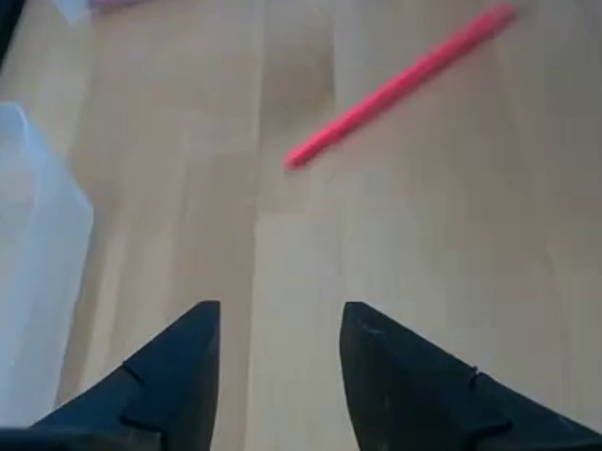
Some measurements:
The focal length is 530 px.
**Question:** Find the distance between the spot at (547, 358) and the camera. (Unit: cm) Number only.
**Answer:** 23.7

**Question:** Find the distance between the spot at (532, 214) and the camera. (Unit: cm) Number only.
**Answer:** 27.0

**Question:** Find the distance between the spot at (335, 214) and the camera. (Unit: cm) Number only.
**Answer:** 29.4

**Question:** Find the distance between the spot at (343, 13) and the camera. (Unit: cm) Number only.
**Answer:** 37.2

